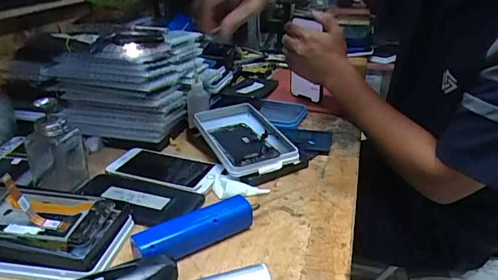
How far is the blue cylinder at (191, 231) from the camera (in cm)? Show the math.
Edges: (133, 255), (253, 209)
True span ≈ 13.6 cm
Apparent span = sqrt((253 - 133)^2 + (255 - 209)^2) = 129 px
Focal length ≈ 430 px
Depth = focal length * true span / apparent span = 430 * 13.6 / 129 = 45.3 cm
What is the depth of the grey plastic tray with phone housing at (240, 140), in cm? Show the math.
Edges: (194, 115), (299, 161)
True span ≈ 17.2 cm
Apparent span = sqrt((299 - 194)^2 + (161 - 115)^2) = 115 px
Depth = focal length * true span / apparent span = 430 * 17.2 / 115 = 64.3 cm
